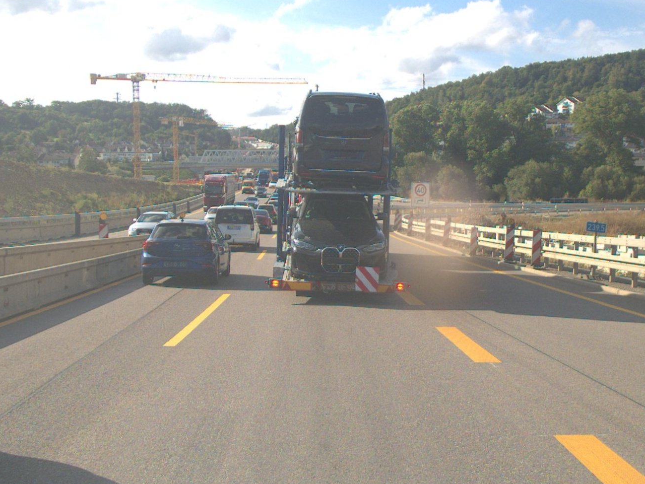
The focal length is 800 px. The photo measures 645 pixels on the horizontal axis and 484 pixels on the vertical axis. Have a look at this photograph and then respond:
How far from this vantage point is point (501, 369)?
8539 mm

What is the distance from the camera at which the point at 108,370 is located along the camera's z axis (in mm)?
8220

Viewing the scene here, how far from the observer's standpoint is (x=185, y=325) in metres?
11.6

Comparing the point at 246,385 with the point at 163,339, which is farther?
the point at 163,339

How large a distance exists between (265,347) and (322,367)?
154 centimetres

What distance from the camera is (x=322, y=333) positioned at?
10925 millimetres

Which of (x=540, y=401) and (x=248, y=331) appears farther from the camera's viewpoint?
(x=248, y=331)

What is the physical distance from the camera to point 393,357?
906 centimetres

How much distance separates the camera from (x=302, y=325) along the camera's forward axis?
11598 mm

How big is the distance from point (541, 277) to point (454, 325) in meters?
10.6

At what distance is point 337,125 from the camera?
14934 millimetres

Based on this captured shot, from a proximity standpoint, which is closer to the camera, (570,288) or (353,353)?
(353,353)

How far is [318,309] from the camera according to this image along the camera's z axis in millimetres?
13798

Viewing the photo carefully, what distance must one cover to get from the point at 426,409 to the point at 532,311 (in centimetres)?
782

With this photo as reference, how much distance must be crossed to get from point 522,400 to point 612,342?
12.8 ft

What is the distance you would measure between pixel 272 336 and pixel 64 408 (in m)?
4.29

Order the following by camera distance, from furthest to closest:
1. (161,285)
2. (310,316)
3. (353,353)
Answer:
(161,285), (310,316), (353,353)

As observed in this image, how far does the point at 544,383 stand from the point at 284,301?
25.5 ft

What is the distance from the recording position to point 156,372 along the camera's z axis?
26.7ft

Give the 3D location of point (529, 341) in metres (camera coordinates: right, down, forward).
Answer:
(2.70, 1.24, 10.40)

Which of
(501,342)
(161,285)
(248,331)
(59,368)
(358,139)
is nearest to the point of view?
(59,368)

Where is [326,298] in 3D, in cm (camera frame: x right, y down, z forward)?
(8, 101, 1518)

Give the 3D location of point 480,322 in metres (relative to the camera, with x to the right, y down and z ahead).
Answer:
(2.41, 1.18, 12.17)
